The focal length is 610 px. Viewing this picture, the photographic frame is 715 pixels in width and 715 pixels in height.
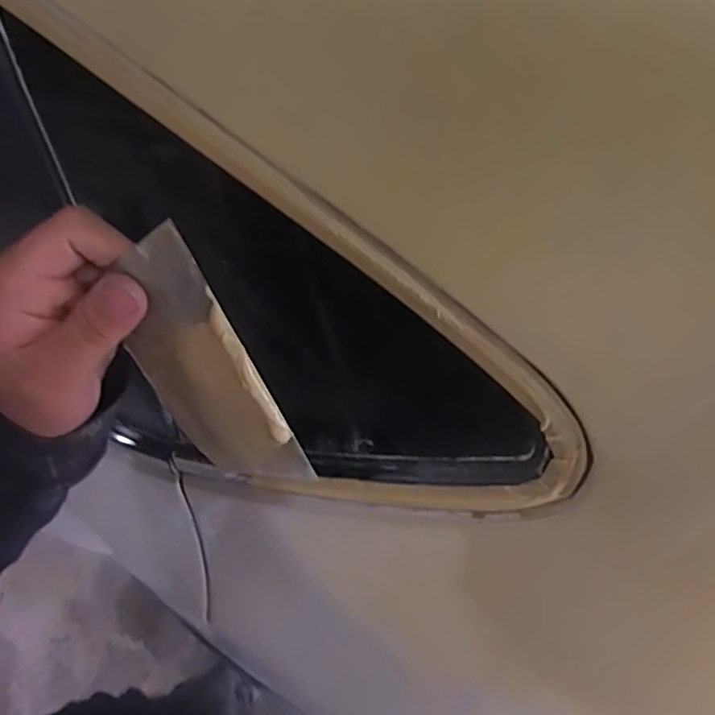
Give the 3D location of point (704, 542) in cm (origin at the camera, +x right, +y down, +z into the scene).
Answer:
(13.4, 7.1, 23.6)

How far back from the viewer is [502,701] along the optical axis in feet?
1.207

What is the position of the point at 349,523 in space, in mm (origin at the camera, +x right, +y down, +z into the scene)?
(-4, 93, 345)

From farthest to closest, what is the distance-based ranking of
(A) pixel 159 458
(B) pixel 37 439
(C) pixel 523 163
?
(A) pixel 159 458 → (B) pixel 37 439 → (C) pixel 523 163

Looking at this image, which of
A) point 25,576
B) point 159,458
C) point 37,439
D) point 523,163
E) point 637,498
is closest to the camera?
point 523,163

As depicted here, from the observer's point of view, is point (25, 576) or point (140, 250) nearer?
point (140, 250)

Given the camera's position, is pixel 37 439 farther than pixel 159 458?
No

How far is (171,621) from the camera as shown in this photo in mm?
1507

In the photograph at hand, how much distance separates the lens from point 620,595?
268 mm

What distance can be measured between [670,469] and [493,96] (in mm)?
150

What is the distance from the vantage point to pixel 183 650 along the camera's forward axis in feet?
4.938

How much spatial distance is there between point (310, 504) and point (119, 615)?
1377mm

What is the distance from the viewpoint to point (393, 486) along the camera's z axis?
30.8 centimetres

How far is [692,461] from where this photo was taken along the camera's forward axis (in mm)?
225

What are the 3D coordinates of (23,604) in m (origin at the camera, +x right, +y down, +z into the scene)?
(-0.802, 0.593, 1.475)

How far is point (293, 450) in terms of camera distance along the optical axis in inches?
11.75

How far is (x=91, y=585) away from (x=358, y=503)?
141.2 centimetres

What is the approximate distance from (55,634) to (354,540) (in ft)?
4.768

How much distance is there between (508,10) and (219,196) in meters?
0.170

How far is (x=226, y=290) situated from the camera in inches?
13.20

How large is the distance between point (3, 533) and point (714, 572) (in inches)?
14.16

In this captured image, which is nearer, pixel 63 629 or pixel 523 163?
pixel 523 163

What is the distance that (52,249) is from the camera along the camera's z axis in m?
0.252
